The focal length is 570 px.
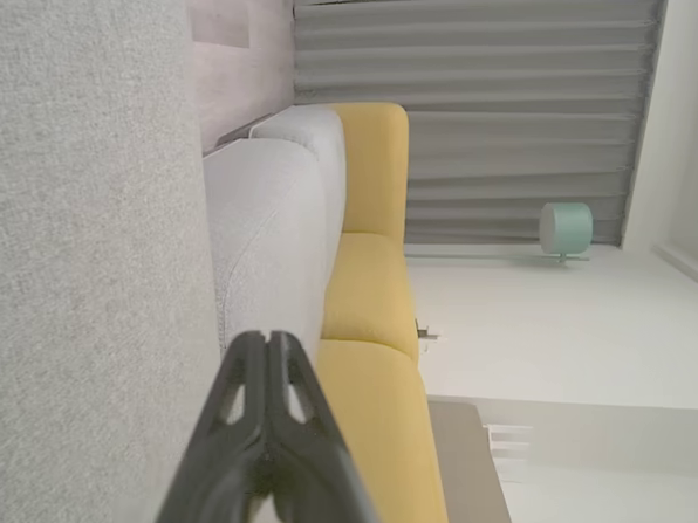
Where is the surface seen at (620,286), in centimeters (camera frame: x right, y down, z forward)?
(140.6, 13.7, 322.1)

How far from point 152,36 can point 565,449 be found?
2.151 m

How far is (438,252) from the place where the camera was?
3.715 m

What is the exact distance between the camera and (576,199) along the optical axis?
3.814m

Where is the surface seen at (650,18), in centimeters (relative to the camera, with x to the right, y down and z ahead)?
(164.4, -133.9, 348.4)

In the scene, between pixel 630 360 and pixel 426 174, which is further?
pixel 426 174

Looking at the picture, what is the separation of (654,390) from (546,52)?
2.153m

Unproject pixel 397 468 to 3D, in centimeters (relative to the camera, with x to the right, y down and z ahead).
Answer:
(10.2, 44.1, 121.2)

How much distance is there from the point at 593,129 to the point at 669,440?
7.041 feet

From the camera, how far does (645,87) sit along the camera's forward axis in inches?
141.68

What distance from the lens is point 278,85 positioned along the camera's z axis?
2.909 m

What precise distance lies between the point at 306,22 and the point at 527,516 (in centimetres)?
287.4

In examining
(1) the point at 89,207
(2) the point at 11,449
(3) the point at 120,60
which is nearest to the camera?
(2) the point at 11,449

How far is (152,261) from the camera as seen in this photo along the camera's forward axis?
28.5 centimetres

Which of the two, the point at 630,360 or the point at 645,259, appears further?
the point at 645,259

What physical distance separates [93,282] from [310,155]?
132.9cm

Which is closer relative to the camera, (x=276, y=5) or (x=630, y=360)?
(x=630, y=360)

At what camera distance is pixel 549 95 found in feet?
11.858

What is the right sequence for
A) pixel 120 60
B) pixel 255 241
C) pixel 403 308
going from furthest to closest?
1. pixel 403 308
2. pixel 255 241
3. pixel 120 60

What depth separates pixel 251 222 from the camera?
2.614ft

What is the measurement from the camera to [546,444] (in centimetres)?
209.6

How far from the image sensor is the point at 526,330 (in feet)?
8.616

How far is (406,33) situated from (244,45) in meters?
1.635
